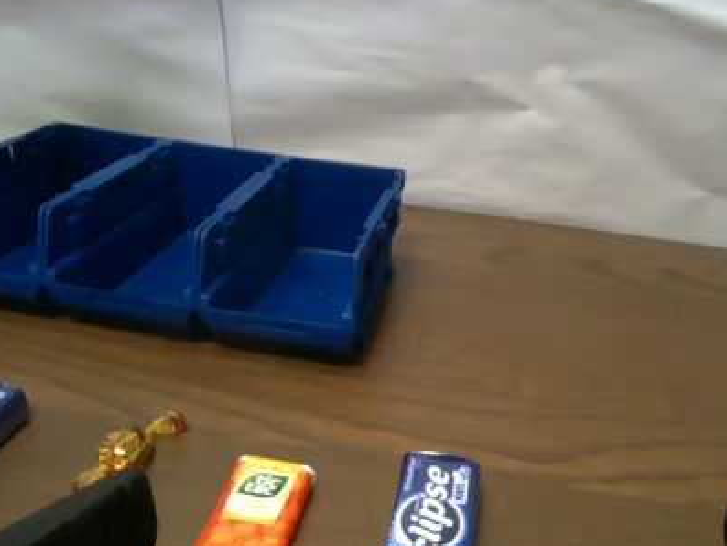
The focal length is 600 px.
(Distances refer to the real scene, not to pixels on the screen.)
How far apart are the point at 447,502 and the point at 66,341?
27.5 cm

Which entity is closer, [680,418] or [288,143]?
[680,418]

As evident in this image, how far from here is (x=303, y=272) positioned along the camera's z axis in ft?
1.617

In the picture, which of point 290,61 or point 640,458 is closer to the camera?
point 640,458

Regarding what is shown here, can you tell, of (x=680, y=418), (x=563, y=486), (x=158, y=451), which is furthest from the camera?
(x=680, y=418)

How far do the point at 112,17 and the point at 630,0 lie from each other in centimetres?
47.8

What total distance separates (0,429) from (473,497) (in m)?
0.240

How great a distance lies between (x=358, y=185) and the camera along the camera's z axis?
49.2 centimetres

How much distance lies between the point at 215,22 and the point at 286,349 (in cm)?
34.4

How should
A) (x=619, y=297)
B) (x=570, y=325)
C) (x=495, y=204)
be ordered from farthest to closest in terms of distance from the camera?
1. (x=495, y=204)
2. (x=619, y=297)
3. (x=570, y=325)

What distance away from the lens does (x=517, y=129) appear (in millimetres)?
560

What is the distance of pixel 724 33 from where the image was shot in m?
0.478

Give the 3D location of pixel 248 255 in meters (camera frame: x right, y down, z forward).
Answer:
(-0.078, -0.012, 0.431)

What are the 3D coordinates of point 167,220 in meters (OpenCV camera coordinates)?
(-0.156, -0.042, 0.516)

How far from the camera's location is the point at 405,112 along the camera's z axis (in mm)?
580

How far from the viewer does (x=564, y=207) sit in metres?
0.588

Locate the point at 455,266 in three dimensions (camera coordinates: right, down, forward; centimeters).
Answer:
(8.1, -0.6, 51.8)

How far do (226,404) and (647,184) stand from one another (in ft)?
1.430

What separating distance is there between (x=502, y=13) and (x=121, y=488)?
0.518 meters

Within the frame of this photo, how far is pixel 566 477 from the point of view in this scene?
1.023 feet

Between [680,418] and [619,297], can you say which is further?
[619,297]

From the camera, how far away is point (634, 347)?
417 millimetres

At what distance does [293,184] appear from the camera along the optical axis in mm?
496
